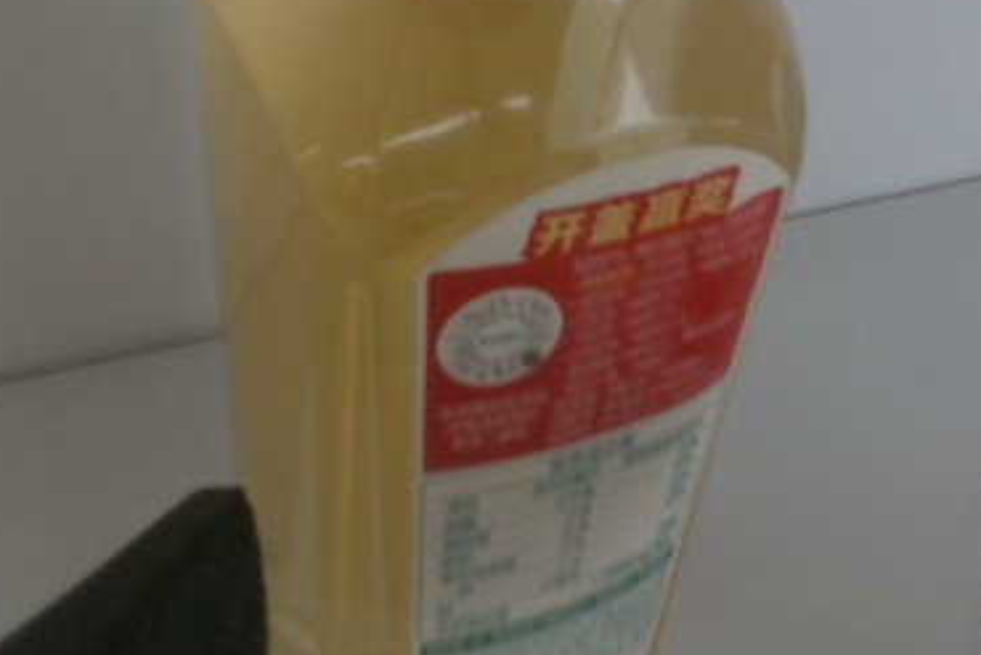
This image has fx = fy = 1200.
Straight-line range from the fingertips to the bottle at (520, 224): 34 mm.
